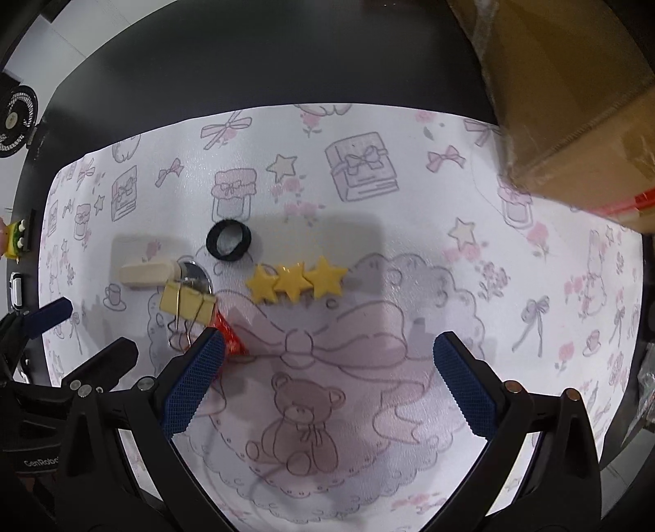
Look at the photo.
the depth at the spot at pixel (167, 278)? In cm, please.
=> It's about 13.2 centimetres away.
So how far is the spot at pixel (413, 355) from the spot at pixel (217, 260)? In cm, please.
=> The distance is about 12.4 centimetres.
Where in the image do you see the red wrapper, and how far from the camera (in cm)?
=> (229, 334), 12.8 centimetres
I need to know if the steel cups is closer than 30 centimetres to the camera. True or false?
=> The camera can't see the steel cups from here.
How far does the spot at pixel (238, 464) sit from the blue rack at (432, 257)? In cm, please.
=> This photo doesn't show any blue rack.
